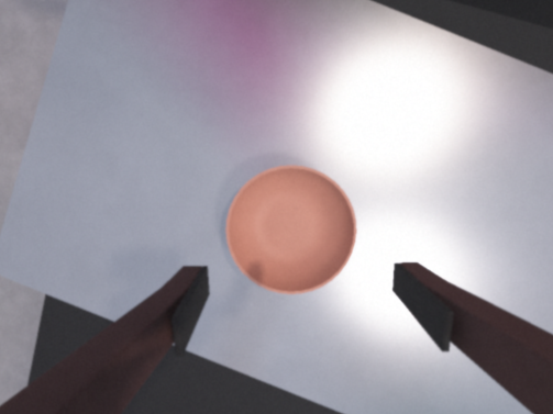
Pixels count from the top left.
* **the bowl located at (291,230) z distance from camera (inches):** 13.4
* **camera depth of the spot at (208,172) (inches):** 13.5
* **camera-to-spot at (55,143) distance (inches):** 13.6
* **the spot at (10,130)/the spot at (175,13) farther from lens:** spot at (10,130)
* **depth reading for the spot at (417,355) (inches):** 14.0
* **the spot at (297,340) z distance from camera (inches):** 14.1
* **the spot at (51,47) camera distance (inches):** 39.9
